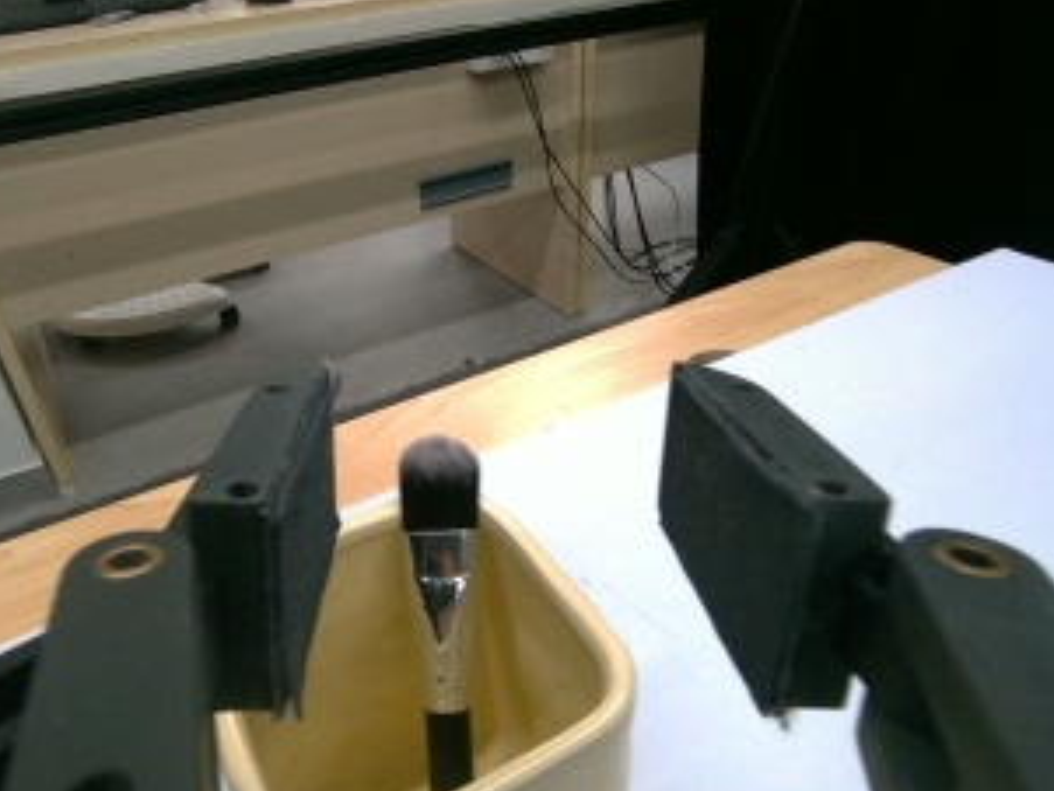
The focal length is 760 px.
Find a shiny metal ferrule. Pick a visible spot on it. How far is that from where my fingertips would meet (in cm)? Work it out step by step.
Where the fingertips would meet: pixel (489, 431), depth ≈ 11.4 cm
Shiny metal ferrule: pixel (442, 547), depth ≈ 19.1 cm
Ahead = object depth - fingertip depth = 19.1 - 11.4 = 7.7 cm
Right of the fingertips ≈ -0.5 cm
Down from the fingertips ≈ 3.4 cm
Total distance = √(ahead² + right² + down²) = √(7.7² + (-0.5)² + 3.4²) = 8.4 cm
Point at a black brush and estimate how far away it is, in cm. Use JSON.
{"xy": [435, 467], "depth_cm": 19.3}
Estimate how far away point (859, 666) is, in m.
0.070
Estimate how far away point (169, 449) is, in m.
1.474
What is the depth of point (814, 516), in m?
0.069
